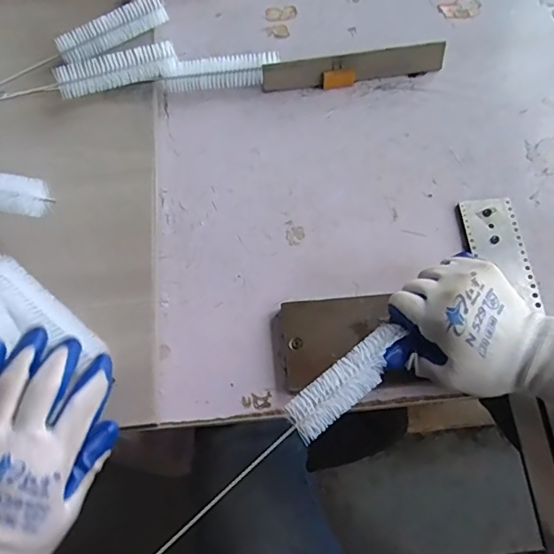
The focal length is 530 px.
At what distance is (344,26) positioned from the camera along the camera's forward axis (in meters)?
0.634

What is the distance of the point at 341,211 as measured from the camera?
52.2 centimetres

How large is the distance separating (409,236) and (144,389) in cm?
27.9

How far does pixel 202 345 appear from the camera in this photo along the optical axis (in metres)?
0.471

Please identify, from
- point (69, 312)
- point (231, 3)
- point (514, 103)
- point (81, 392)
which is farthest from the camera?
point (231, 3)

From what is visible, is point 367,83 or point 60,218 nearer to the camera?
point 60,218

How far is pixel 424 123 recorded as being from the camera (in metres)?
0.562

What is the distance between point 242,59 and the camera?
0.578m

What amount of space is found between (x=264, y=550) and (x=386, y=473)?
0.629 meters

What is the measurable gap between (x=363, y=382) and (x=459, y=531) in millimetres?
746

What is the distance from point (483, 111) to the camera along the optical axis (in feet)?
1.850

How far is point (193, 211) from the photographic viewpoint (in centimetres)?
53.0

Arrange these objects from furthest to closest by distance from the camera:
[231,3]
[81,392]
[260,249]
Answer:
[231,3]
[260,249]
[81,392]

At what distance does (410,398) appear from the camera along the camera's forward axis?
0.440 meters

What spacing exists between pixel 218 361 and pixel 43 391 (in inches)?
5.94

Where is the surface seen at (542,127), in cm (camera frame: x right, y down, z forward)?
(28.0, -15.7, 55.3)

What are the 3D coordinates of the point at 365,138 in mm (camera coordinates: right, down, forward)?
(93, -147, 558)

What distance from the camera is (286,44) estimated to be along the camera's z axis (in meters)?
0.620

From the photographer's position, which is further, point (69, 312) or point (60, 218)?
point (60, 218)

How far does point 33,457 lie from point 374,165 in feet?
1.320

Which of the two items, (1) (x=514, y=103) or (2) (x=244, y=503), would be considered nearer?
(2) (x=244, y=503)

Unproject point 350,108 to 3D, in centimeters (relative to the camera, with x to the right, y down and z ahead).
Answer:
(8.1, -18.5, 57.7)

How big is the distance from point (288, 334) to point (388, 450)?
71.4 cm
